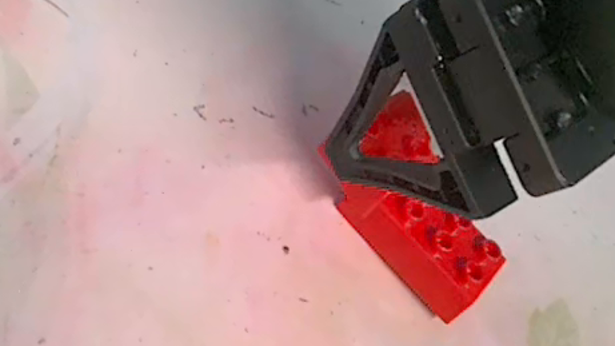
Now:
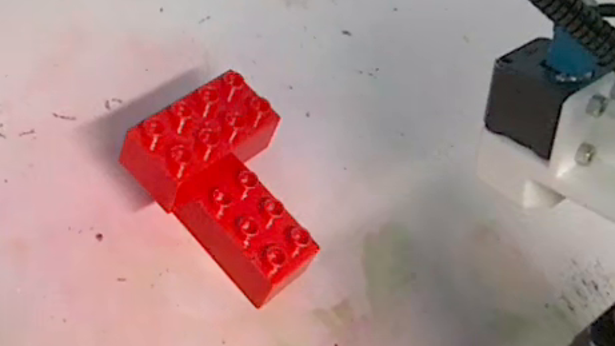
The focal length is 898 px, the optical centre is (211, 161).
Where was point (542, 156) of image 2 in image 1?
moved
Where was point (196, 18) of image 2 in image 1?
hidden
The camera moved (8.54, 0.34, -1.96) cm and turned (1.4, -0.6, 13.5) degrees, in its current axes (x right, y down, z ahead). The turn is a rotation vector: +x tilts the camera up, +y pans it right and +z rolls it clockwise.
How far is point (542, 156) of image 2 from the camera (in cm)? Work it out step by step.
Same point in image 1: it moved, so can't triangulate
Estimated depth ≈ 28.0 cm
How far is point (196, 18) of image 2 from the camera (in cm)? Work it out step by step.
Same point in image 1: hidden, so can't triangulate
Estimated depth ≈ 45.3 cm
